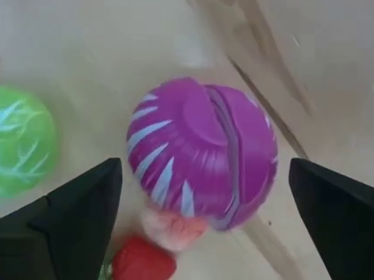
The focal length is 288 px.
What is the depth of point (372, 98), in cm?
11.7
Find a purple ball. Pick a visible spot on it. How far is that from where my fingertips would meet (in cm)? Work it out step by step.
Where the fingertips would meet: pixel (214, 172), depth ≈ 10.9 cm
Purple ball: pixel (202, 150), depth ≈ 9.0 cm
Forward = object depth - fingertip depth = 9.0 - 10.9 = -1.9 cm
Right of the fingertips ≈ -0.6 cm
Down from the fingertips ≈ -1.0 cm
Distance = √(forward² + right² + down²) = √((-1.9)² + (-0.6)² + (-1.0)²) = 2.2 cm
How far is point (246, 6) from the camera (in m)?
0.115
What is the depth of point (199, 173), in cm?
8.9
